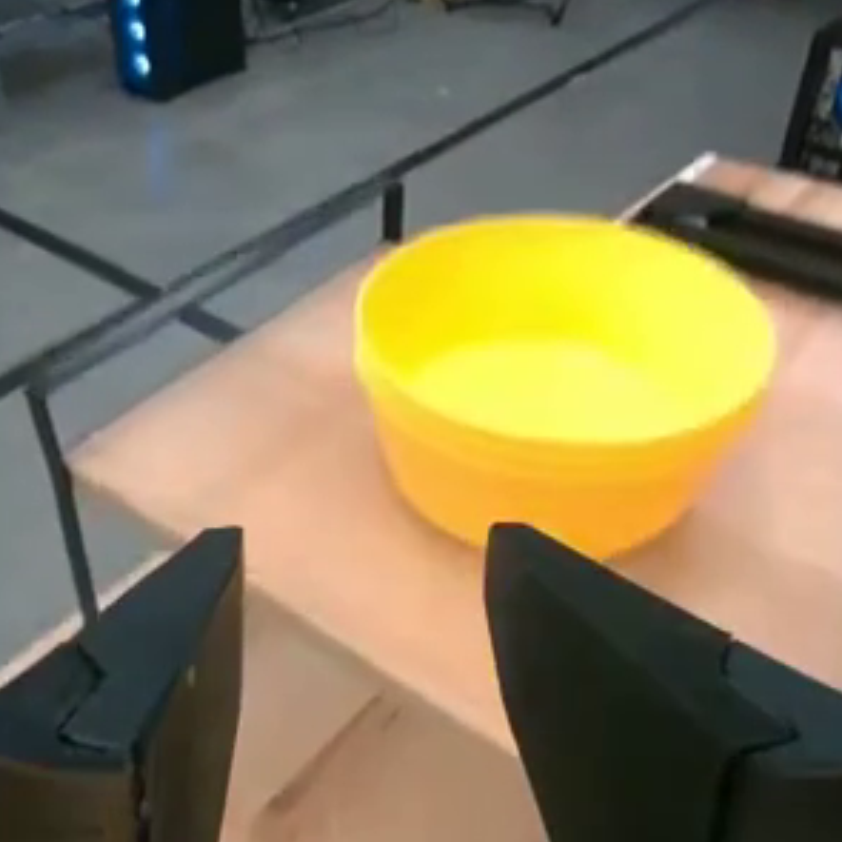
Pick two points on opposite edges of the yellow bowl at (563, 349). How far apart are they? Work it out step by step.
True span ≈ 10.4 cm
Edge pixels: (353, 360), (753, 406)
Apparent span = √((753 - 353)² + (406 - 360)²) = 403 px
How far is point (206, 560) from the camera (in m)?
0.094
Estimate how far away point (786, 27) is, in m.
3.645
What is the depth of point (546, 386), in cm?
30.9
